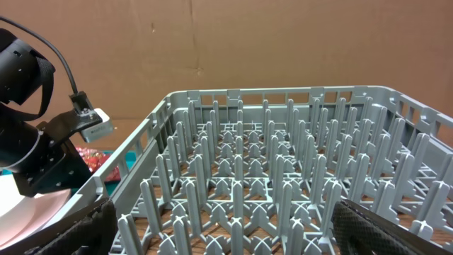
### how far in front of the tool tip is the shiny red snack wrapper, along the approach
296 mm more.

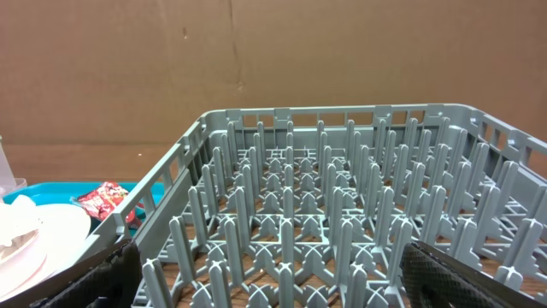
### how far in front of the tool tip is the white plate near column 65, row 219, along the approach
230 mm more.

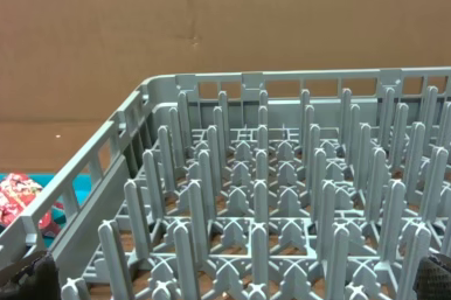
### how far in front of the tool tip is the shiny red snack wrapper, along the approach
267 mm more.

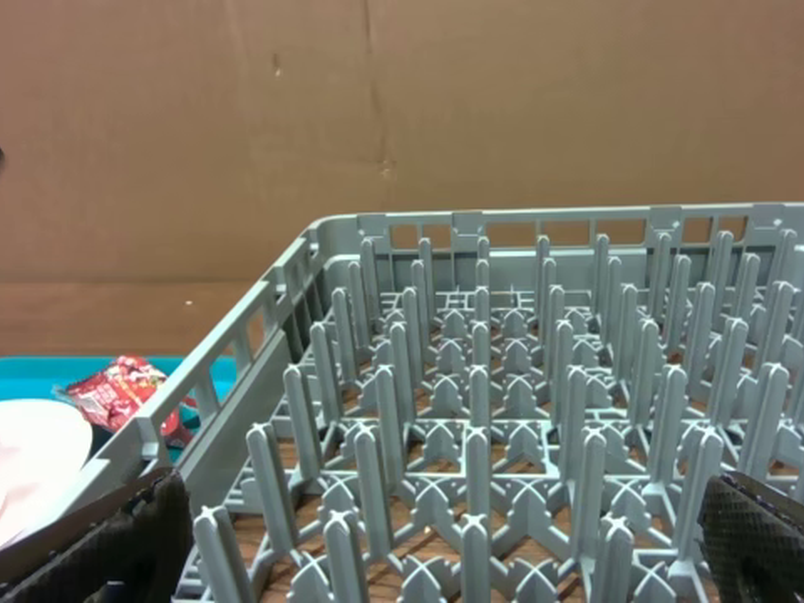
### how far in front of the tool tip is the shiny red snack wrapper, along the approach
268 mm more.

